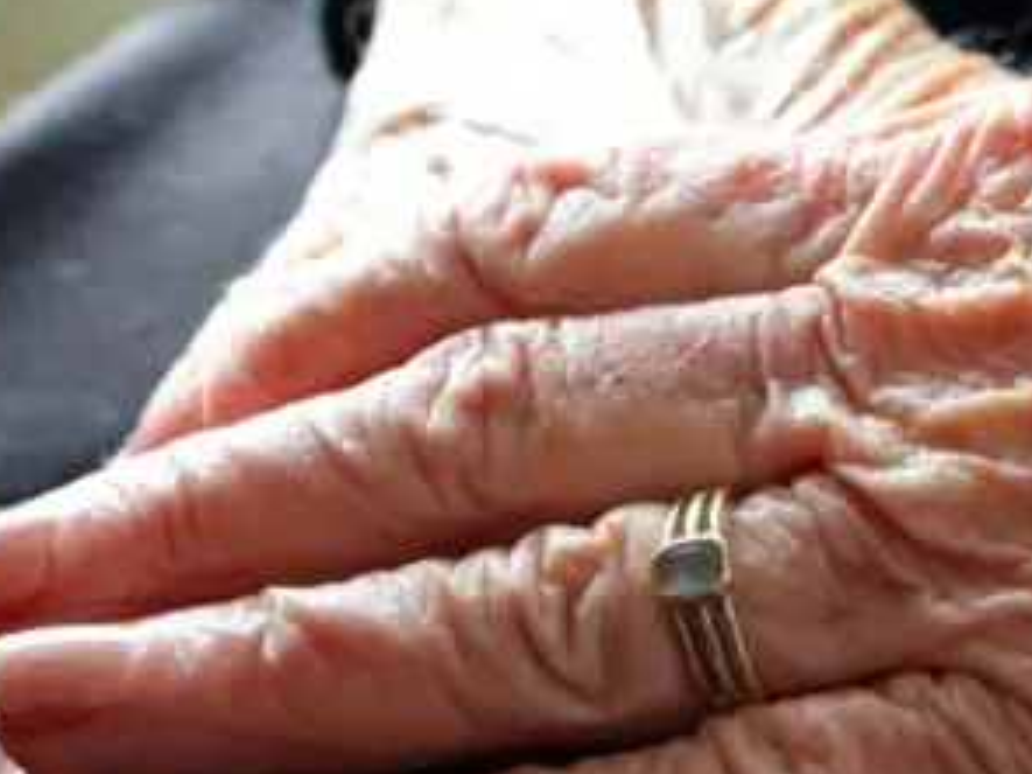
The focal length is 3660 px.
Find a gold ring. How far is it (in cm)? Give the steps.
Position in the image: (704, 600)
Edges: (683, 499), (729, 709)
Apparent size = √((729 − 683)² + (709 − 499)²) = 215 px
Actual size ≈ 1.9 cm
Distance from the camera = focal length × actual size / apparent size = 3660 × 1.9 / 215 = 32.3 cm
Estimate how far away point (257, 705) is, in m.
0.322
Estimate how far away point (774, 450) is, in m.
0.331
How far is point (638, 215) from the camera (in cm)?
34.1
